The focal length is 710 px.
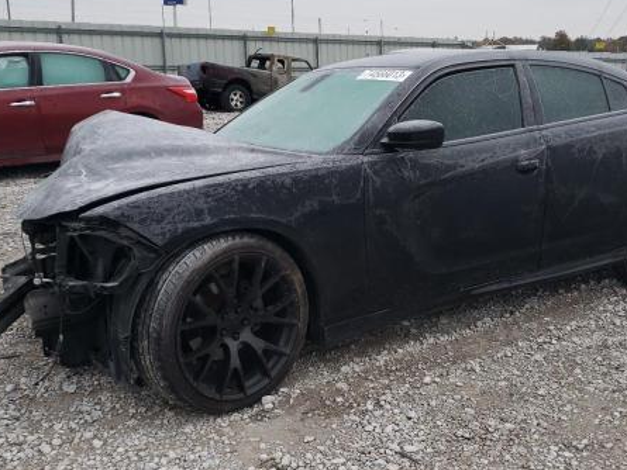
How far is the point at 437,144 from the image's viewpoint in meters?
3.25

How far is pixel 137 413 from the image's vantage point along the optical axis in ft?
10.0

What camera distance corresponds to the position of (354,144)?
129 inches

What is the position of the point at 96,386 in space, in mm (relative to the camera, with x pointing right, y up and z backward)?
(-984, -687, -3257)

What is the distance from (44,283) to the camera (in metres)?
2.92

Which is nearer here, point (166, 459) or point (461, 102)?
point (166, 459)

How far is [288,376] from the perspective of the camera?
131 inches

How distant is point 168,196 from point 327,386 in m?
1.16

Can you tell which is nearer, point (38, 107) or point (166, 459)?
point (166, 459)

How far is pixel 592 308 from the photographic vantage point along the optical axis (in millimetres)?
4213

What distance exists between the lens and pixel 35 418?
119 inches

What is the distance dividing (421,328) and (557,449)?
1.23 meters

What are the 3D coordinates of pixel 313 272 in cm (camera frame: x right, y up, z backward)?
(0, -17, -314)

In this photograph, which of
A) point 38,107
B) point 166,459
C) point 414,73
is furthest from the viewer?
point 38,107

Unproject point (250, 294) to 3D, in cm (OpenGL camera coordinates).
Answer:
(-27, -25, -299)

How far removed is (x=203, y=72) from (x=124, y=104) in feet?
25.9

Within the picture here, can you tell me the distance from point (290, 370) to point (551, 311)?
1.76 meters

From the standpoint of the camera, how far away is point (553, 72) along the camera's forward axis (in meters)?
4.04

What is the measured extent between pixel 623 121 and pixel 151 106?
18.6 ft

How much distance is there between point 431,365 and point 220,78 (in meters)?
13.3

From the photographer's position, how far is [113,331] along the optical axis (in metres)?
2.87

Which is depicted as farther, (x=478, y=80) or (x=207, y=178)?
(x=478, y=80)

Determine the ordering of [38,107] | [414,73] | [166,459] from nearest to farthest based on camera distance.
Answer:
[166,459] < [414,73] < [38,107]
